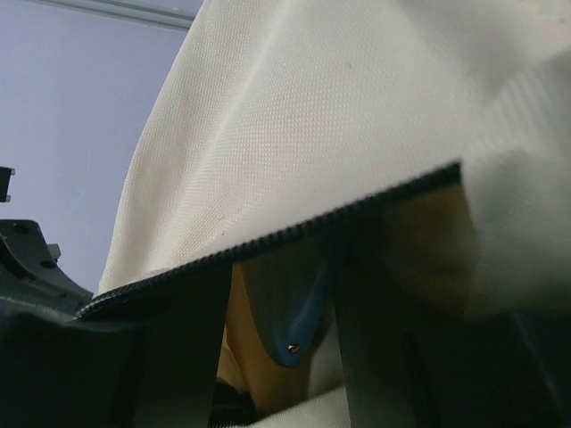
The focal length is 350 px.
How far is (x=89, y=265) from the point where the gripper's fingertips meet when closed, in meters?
0.624

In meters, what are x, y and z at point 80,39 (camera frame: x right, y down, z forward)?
(-0.405, -0.342, 0.679)

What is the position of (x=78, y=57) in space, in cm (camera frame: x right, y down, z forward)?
(-40.7, -30.5, 67.4)

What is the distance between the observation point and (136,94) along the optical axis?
704 mm

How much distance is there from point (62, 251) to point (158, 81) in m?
0.381

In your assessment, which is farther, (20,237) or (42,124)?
(42,124)

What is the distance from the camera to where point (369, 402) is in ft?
0.281

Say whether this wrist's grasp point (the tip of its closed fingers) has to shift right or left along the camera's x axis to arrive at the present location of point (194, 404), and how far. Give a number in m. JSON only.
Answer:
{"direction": "left", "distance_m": 0.023}

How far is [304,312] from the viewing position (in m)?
0.123

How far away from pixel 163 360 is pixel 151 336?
0.010 metres

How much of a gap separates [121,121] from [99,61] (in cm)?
12.6

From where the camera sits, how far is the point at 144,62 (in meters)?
0.714

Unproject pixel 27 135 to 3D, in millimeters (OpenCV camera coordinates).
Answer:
(-478, -145, 635)

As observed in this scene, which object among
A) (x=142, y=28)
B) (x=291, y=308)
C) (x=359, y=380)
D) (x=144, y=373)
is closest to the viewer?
(x=144, y=373)

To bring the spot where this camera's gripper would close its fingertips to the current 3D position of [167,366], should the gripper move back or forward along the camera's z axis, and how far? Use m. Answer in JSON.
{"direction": "back", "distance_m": 0.076}

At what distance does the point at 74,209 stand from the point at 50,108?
0.648 feet

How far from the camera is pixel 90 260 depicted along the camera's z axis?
25.59 inches

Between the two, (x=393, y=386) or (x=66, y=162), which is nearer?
(x=393, y=386)

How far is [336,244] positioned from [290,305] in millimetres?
29

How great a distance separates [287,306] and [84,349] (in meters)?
0.083

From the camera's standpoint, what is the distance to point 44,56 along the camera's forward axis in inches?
25.79

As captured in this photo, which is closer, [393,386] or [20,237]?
[393,386]

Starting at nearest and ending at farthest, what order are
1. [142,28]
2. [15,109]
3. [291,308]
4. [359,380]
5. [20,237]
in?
1. [359,380]
2. [291,308]
3. [20,237]
4. [15,109]
5. [142,28]

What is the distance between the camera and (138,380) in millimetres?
60

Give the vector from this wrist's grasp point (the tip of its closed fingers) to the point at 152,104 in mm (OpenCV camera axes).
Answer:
(-273, -241, 562)

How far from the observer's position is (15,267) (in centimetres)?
16.0

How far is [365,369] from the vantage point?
89mm
